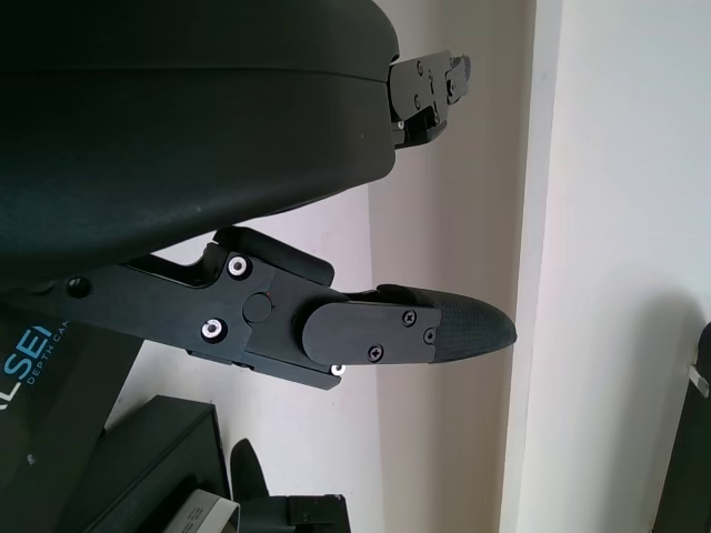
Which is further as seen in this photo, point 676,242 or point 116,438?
point 676,242

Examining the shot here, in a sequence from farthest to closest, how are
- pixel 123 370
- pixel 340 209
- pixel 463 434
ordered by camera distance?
pixel 463 434 > pixel 340 209 > pixel 123 370

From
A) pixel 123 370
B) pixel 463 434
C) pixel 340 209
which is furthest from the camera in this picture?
pixel 463 434

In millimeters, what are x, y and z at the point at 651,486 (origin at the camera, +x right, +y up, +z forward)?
(506, -382, 736)

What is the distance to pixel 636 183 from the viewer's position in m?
0.558

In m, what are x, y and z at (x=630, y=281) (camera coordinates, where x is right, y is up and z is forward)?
(0.389, -0.026, 0.609)

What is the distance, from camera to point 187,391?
23.1cm

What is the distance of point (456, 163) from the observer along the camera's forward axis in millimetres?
510

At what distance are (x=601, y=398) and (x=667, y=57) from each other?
0.488 m

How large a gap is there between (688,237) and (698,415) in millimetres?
278

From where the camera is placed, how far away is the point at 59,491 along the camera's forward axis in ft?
0.406

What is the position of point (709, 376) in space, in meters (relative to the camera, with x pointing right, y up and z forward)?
(0.518, -0.167, 0.630)

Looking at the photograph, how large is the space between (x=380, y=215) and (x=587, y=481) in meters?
0.605

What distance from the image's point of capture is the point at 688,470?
65.7 cm

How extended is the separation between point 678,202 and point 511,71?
0.305 meters

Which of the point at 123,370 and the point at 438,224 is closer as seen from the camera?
the point at 123,370

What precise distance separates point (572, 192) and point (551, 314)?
0.181 metres

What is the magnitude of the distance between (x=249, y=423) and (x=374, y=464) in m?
0.472

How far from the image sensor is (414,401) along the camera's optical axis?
0.649m

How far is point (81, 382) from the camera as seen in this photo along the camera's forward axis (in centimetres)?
12.9

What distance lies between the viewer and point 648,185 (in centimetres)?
55.8

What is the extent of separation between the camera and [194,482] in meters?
0.187

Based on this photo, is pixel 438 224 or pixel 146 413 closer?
pixel 146 413
